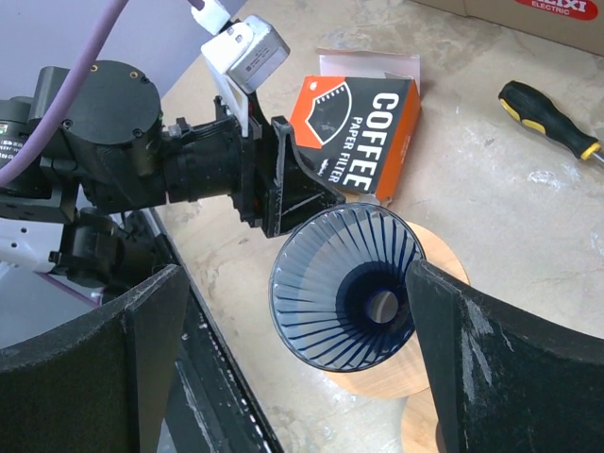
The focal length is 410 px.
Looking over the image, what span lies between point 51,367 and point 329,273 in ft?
0.713

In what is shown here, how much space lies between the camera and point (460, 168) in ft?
1.390

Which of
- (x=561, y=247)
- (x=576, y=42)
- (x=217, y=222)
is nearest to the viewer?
(x=561, y=247)

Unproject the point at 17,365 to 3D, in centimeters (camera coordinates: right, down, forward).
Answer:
(-4.7, 2.3, 6.6)

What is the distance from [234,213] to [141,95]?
30.6 centimetres

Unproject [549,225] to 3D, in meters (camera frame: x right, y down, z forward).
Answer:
(0.223, -0.001, 0.370)

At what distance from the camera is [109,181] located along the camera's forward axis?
27.2 centimetres

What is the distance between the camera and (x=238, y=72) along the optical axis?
263mm

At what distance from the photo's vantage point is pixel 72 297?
2.141ft

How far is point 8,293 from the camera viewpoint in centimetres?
74.2

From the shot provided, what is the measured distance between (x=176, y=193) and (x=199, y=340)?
26.4 cm

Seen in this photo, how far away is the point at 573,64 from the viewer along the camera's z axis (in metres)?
0.401

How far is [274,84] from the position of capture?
58.6 cm

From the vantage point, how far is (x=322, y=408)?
0.417m

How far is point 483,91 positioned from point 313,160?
19.4 cm

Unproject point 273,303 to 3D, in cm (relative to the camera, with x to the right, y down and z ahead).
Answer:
(-1.7, 4.6, 24.3)

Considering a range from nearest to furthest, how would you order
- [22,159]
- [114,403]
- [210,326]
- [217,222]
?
[114,403] → [22,159] → [210,326] → [217,222]

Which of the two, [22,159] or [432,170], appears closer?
[22,159]

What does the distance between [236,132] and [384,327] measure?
17.2 centimetres

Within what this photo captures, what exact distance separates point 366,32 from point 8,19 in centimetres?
47.8

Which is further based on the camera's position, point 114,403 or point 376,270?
point 376,270

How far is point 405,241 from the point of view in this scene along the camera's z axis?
0.752 feet

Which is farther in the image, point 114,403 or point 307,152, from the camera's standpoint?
point 307,152
